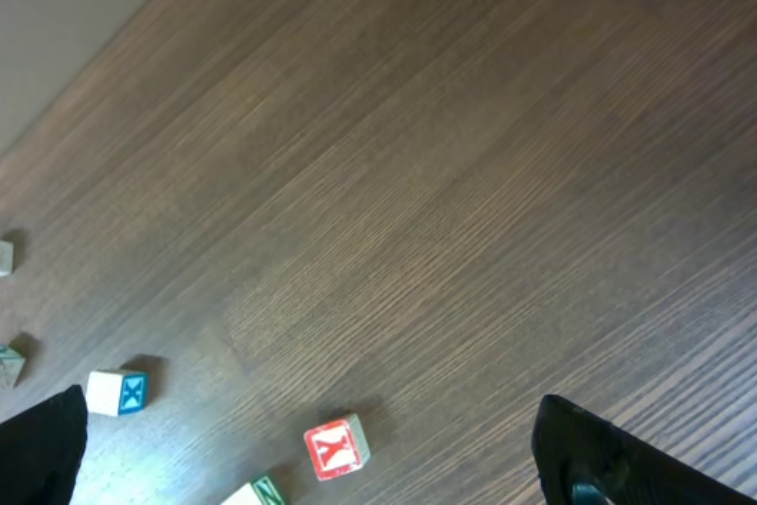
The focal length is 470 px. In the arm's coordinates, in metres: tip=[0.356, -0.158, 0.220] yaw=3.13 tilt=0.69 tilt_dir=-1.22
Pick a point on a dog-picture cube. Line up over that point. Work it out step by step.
Dog-picture cube: at (116, 388)
Spot straight below the gripper: (407, 369)
Offset right in the image ≈ -0.210 m
Offset up in the image ≈ -0.017 m
Image right, in the arm's axes = (cos(yaw), sin(yaw)) = (cos(3.13), sin(3.13)) = (-1.000, 0.012)
Image up, in the arm's axes = (-sin(yaw), cos(yaw)) = (-0.012, -1.000)
Move = offset right · image right + offset up · image up = -0.210 · (-1.000, 0.012) + (-0.017) · (-0.012, -1.000) = (0.210, 0.014) m
Goal = tip + move = (0.356, -0.158) + (0.210, 0.014) = (0.566, -0.144) m
Length of the move = √(0.210² + 0.014²) = 0.210 m
Lined up before moving (within 0.02 m)? 0.210 ≥ 0.02, so no
